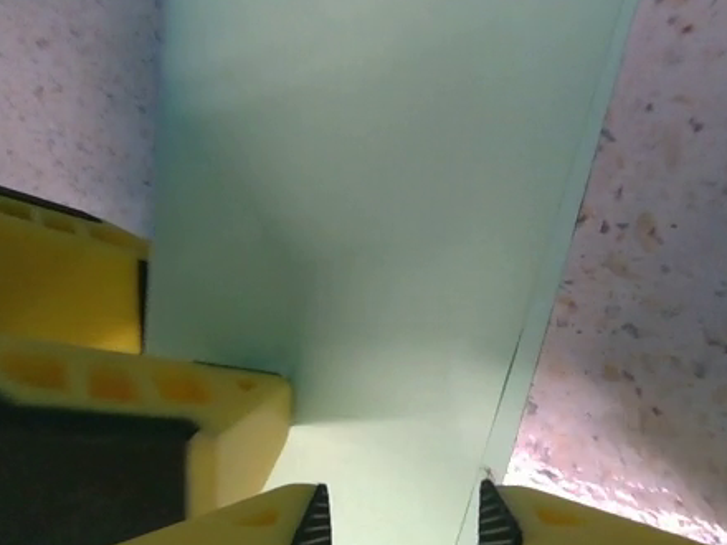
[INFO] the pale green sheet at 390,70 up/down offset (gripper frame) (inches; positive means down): -2
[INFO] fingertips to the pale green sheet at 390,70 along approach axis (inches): 2
